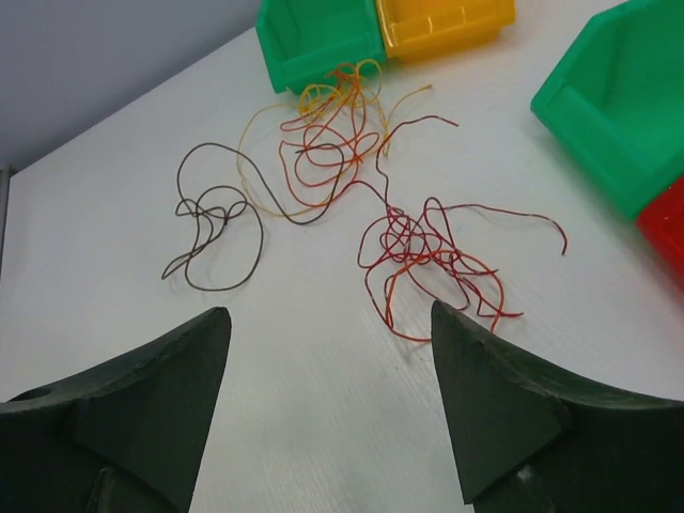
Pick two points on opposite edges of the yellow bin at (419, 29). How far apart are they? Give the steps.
Real size ~ 10.8 cm
Edge pixels: (382, 29), (499, 29)
Size in the image = 499 - 382 = 117 px
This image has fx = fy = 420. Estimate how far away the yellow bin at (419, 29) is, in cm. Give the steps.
Depth = focal length * real size / size in the image = 420 * 10.8 / 117 = 38.8 cm
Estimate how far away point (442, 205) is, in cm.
32.5
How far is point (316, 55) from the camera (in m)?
0.42
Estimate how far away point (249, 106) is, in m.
0.49
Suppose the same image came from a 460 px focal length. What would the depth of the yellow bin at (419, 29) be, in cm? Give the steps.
Depth = focal length * real size / size in the image = 460 * 10.8 / 117 = 42.5 cm
